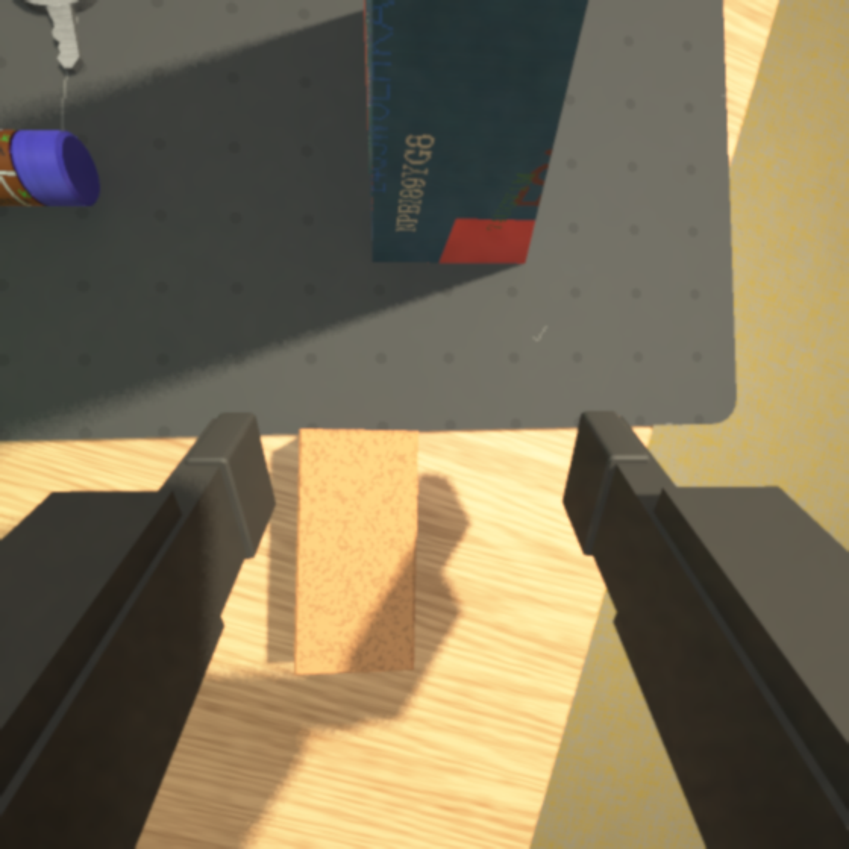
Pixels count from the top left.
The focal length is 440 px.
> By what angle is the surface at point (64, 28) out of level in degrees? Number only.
1
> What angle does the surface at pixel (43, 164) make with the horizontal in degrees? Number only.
23
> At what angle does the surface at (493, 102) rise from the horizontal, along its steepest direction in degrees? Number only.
90
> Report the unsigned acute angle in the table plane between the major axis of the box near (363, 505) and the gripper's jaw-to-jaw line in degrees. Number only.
89
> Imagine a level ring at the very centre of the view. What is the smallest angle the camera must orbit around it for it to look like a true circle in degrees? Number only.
7
